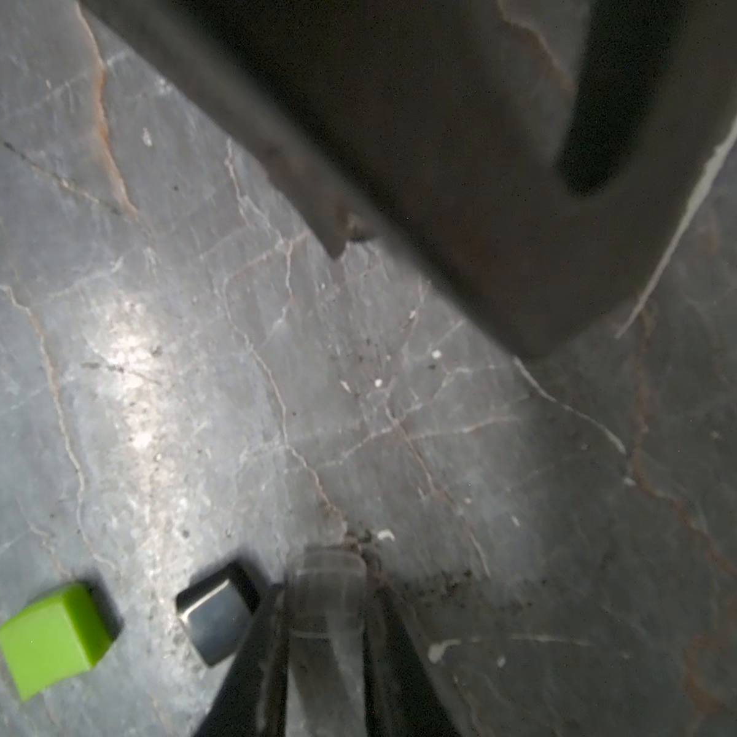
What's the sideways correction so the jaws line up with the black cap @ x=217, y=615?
Roughly 2.7 cm to the left for the black cap @ x=217, y=615.
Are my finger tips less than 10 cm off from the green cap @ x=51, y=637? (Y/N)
Y
